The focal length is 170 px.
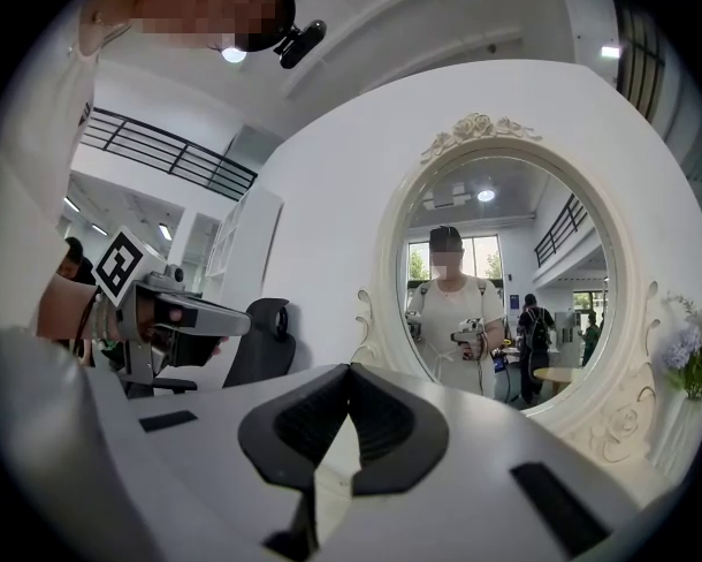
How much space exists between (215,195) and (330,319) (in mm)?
3229

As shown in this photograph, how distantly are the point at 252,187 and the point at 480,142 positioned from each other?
1278mm

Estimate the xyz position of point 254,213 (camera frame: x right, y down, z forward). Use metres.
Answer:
(-0.647, -0.451, 1.043)

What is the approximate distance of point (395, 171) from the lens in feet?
1.612

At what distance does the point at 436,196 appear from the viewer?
37.5 cm

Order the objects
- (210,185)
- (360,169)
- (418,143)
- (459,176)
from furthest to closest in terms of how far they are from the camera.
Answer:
(210,185) > (360,169) > (418,143) > (459,176)

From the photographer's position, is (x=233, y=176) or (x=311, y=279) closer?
(x=311, y=279)

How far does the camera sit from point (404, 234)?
397 millimetres

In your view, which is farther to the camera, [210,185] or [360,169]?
[210,185]

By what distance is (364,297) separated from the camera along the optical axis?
0.401 meters

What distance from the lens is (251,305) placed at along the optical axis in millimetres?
788

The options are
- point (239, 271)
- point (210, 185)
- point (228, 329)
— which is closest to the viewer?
point (228, 329)

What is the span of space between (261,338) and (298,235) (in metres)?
0.540

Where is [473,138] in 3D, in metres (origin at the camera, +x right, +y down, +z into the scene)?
(0.291, -0.340, 0.289)

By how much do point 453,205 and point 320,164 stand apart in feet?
2.991

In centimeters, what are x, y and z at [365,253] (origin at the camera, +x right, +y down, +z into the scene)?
(4.4, -8.3, 52.7)

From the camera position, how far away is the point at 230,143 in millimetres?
2706

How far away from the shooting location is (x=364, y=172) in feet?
1.973

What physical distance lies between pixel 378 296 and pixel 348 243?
11.23 inches

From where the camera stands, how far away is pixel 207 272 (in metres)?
1.360

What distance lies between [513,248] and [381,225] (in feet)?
0.982

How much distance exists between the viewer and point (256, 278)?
103.5 cm
